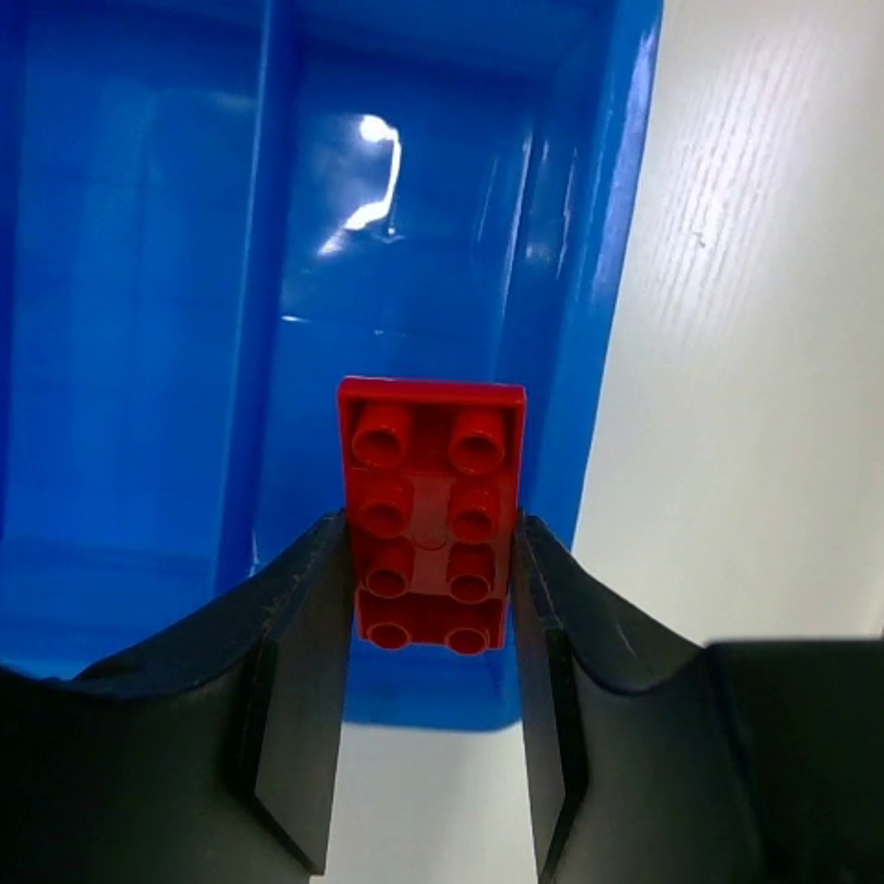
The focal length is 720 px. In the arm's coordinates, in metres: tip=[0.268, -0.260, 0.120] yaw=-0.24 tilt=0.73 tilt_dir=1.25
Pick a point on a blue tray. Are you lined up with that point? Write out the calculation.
Blue tray: at (177, 212)
Spot straight below the gripper: (433, 533)
Error right in the image ≈ -0.079 m
Error up in the image ≈ 0.082 m
Image right, in the arm's axes = (cos(yaw), sin(yaw)) = (cos(-0.24), sin(-0.24)) = (0.971, -0.238)
Image up, in the arm's axes = (-sin(yaw), cos(yaw)) = (0.238, 0.971)
Move = error right × image right + error up × image up = -0.079 × (0.971, -0.238) + 0.082 × (0.238, 0.971) = (-0.057, 0.098) m
Goal = tip + move = (0.268, -0.260) + (-0.057, 0.098) = (0.211, -0.162) m
Length of the move = √((-0.057)² + 0.098²) = 0.113 m
Lined up (within 0.02 m)? 0.113 ≥ 0.02, so no
